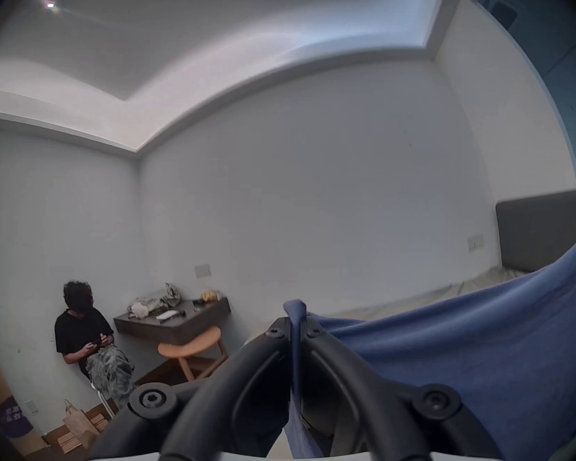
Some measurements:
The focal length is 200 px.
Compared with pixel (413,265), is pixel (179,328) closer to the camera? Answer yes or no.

yes

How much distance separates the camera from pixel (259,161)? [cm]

Its depth is about 143.4cm.

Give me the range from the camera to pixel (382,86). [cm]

Around 116.8cm.

